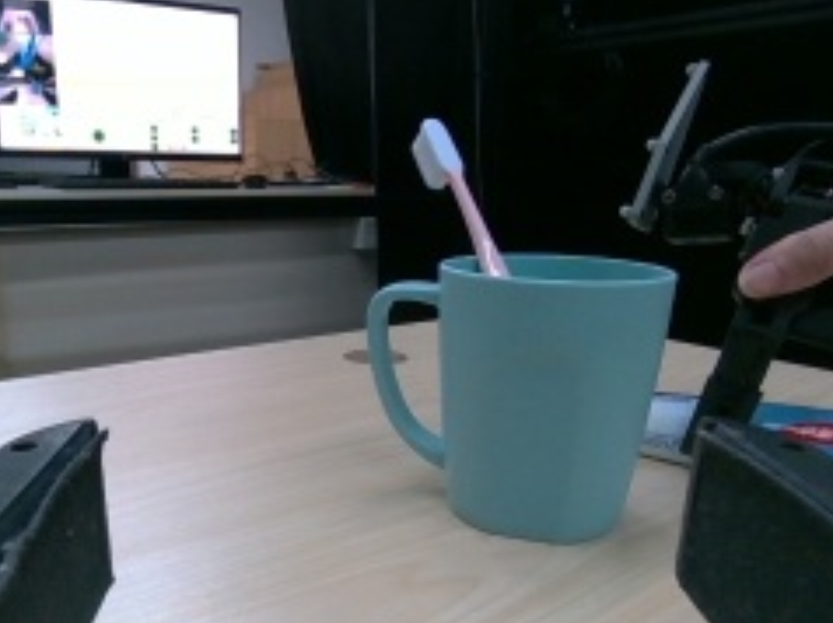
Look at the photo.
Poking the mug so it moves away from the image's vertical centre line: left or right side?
left
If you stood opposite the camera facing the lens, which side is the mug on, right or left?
left
